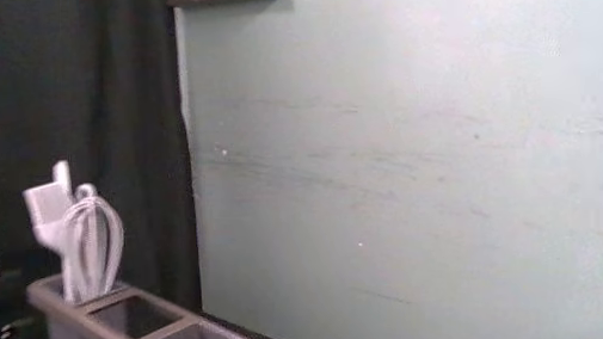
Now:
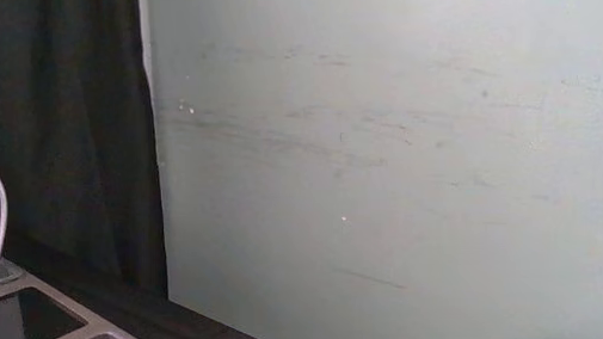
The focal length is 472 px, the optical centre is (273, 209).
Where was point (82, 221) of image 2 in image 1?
[128, 250]
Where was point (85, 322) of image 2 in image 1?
[183, 316]
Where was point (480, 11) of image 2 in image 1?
[469, 69]
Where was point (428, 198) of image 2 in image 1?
[432, 226]
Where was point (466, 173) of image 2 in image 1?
[464, 204]
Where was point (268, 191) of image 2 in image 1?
[292, 221]
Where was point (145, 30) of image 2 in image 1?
[183, 83]
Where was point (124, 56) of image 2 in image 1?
[166, 107]
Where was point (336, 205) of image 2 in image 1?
[353, 233]
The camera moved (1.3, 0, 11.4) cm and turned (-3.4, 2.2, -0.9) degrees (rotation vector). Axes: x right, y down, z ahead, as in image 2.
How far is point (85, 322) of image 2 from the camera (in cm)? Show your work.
Same point in image 1: (183, 316)
Lens distortion: small
Without the rotation = (183, 316) rotated by (3.4, -2.2, 0.9) degrees = (164, 286)
Shift in x = 164 - 85 = 79 px
Pixels from centre = 164 - 273 = -109 px
Depth = (focal length × move right - pixels from centre × move ahead) / shift = (472 × 1.3 - (-109) × 11.4) / 79 = (613.6 - (-1242.6)) / 79 = 1856.2 / 79 = 23.5 cm
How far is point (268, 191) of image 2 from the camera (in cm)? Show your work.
Same point in image 1: (292, 221)
Lens distortion: small
Without the rotation = (292, 221) rotated by (3.4, -2.2, 0.9) degrees = (274, 193)
Shift in x = 274 - 268 = 6 px, too small to triangulate
Depth by eye ≈ 82.8 cm
